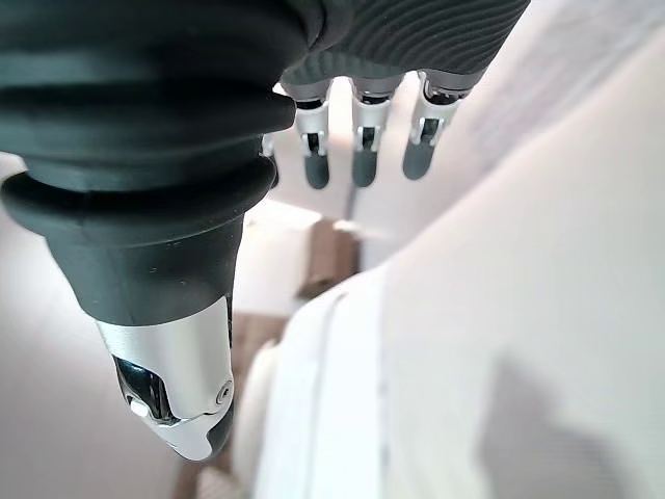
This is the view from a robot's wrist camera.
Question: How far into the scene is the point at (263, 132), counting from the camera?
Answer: Roughly 64 millimeters.

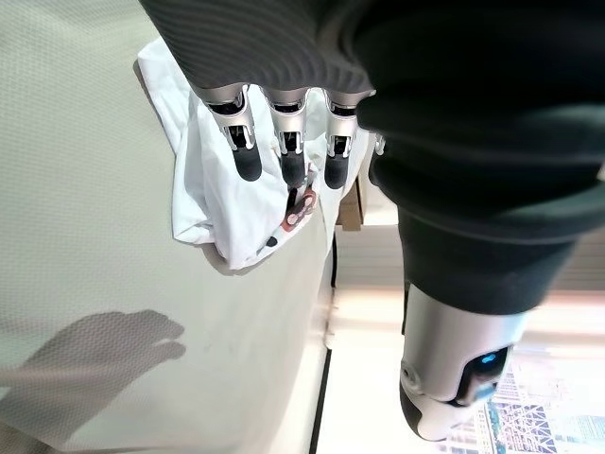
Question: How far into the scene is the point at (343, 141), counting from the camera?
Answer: Roughly 151 millimeters.

